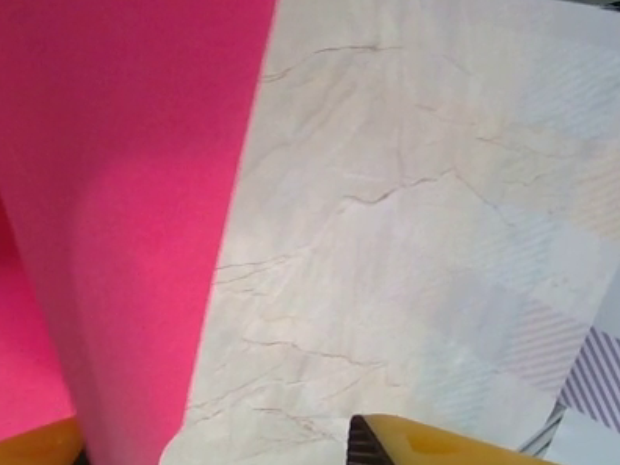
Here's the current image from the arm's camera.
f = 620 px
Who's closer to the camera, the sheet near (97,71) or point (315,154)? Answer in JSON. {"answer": "sheet near (97,71)"}
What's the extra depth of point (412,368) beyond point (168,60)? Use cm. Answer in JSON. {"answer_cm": 18.6}
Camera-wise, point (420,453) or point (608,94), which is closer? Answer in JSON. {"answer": "point (420,453)"}
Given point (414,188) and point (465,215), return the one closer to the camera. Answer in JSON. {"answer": "point (414,188)"}
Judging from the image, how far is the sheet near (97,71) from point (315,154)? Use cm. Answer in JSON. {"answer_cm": 8.3}
